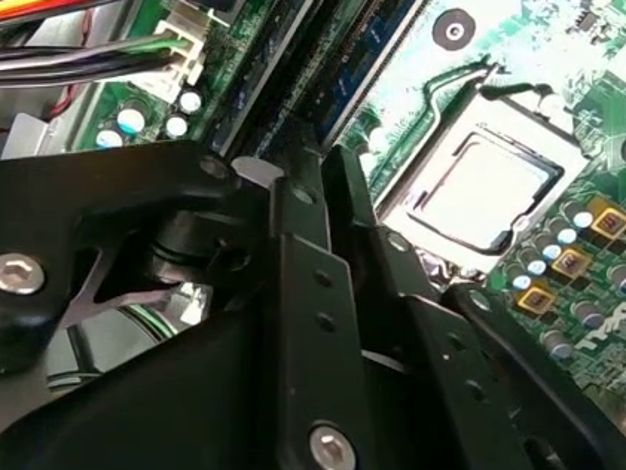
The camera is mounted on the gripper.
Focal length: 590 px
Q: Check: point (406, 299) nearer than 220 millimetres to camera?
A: Yep
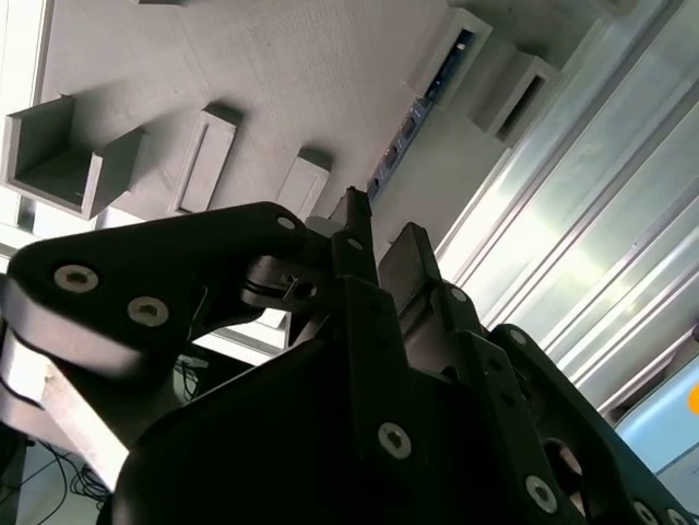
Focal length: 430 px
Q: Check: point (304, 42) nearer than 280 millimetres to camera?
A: Yep
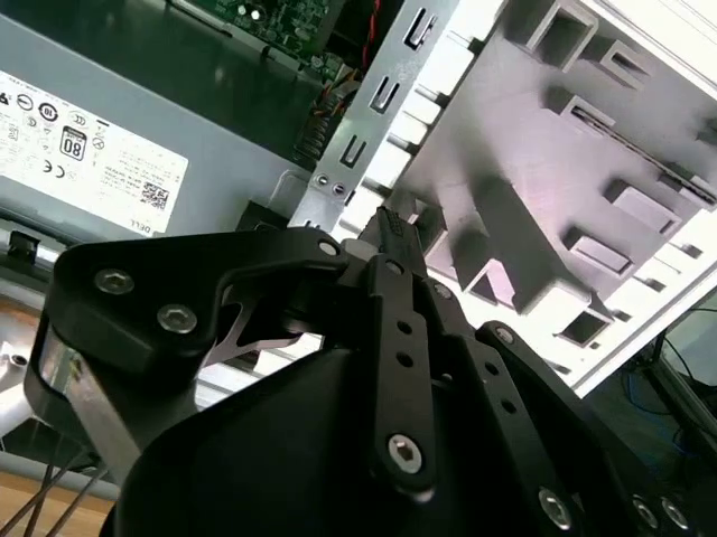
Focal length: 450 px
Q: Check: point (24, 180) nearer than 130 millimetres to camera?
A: Nope
